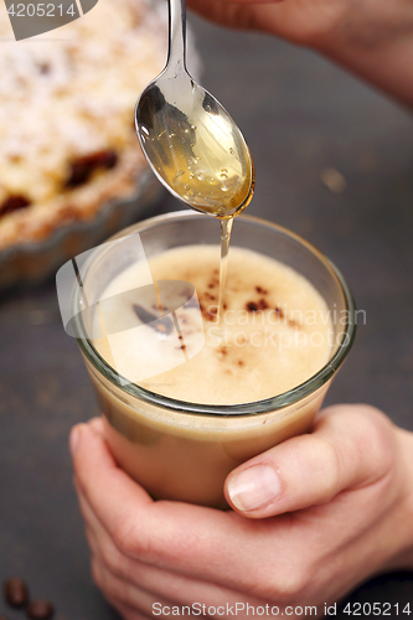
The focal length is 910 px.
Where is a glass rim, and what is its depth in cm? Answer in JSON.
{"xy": [226, 408], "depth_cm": 26.0}
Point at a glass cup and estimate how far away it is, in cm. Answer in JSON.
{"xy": [206, 429], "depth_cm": 27.1}
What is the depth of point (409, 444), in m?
0.34
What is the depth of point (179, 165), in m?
0.29
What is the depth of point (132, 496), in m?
0.31
